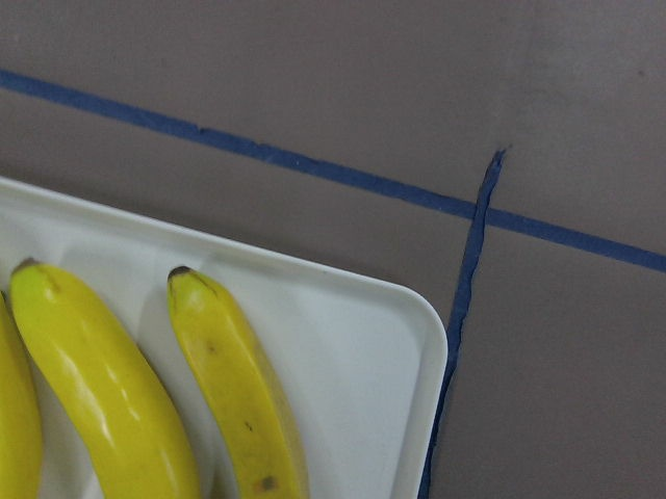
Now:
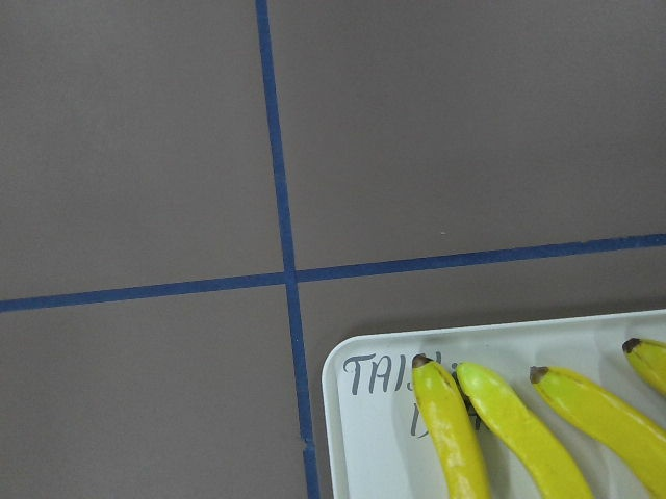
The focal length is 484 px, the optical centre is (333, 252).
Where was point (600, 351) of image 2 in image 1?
[155, 280]
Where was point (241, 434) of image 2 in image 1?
out of view
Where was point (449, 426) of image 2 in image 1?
out of view
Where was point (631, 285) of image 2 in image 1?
[237, 207]
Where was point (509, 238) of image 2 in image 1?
[102, 81]
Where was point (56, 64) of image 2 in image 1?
out of view
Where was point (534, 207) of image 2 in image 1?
[155, 55]
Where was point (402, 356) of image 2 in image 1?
out of view
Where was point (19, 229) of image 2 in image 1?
out of view
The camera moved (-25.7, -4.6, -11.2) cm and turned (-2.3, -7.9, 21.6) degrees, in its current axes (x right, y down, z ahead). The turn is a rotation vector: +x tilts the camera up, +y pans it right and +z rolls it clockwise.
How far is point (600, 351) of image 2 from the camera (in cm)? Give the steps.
Match in image 1: (155, 280)
Lens distortion: small
With the camera's turn undone = (155, 280) rotated by (2.3, 7.9, -21.6) degrees = (245, 309)
Disparity in x = 245 - 600 = -355 px
Pixels from centre = 245 - 333 = -88 px
Depth = (focal length * move right - pixels from centre * move ahead) / disparity = (484 * (-25.7) - (-88) * (-11.2)) / (-355) = (-12438.8 - 985.6) / (-355) = -13424.4 / (-355) = 37.8 cm
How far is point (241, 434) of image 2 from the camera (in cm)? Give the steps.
Match in image 1: out of view, so can't triangulate
Depth by eye: about 39.8 cm
